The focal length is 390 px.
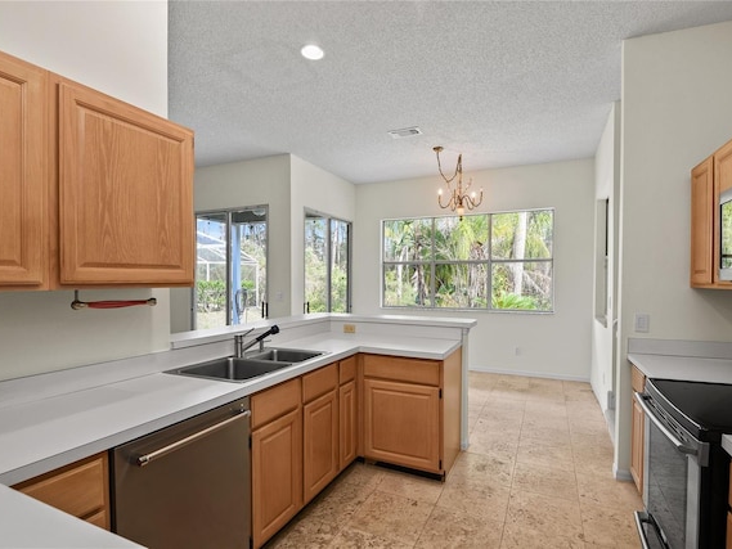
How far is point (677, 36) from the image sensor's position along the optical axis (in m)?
2.42

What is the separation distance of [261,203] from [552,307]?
422 cm

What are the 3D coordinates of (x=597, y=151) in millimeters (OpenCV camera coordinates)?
(2820, -1501, 4652)

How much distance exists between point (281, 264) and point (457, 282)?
8.82ft

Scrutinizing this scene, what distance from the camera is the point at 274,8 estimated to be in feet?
7.49

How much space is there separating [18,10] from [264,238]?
3.76 metres

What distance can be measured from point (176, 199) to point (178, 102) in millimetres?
2244

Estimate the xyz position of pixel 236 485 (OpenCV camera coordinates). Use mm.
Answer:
(-575, 938, 1737)

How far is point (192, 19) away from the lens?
241 centimetres

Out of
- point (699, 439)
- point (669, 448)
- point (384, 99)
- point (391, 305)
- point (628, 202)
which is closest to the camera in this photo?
point (699, 439)

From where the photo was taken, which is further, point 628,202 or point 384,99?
point 384,99

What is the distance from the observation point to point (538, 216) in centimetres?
543

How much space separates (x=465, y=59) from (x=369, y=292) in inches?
166

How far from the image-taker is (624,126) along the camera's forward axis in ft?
8.33

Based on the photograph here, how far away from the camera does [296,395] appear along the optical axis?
7.07ft

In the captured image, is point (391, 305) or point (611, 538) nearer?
point (611, 538)

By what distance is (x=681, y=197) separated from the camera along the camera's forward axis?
2428 mm

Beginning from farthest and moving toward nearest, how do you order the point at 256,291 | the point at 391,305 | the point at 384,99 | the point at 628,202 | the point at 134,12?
the point at 391,305
the point at 256,291
the point at 384,99
the point at 628,202
the point at 134,12

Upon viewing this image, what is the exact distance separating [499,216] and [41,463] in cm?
558

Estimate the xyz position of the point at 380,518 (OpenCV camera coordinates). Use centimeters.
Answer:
(8, 142, 225)

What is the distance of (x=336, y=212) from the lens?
20.0 ft

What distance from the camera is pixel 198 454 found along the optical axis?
156 cm

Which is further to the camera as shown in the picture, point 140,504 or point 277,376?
point 277,376
